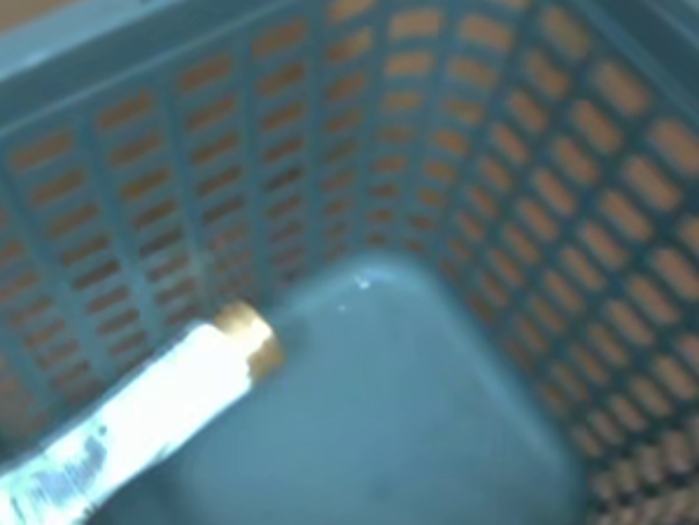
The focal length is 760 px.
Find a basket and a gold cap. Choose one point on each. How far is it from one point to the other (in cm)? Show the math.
Basket: at (639, 297), depth ≈ 35.4 cm
Gold cap: at (238, 323), depth ≈ 44.5 cm
Offset across the image ≈ 19.4 cm
Depth offset = 44.5 - 35.4 = 9.1 cm
Straight-line distance = √(offset across the image² + depth offset²) = √(19.4² + 9.1²) = 21.4 cm
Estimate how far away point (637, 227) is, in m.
0.34
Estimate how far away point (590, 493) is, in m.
0.44
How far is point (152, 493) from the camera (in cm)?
44.7
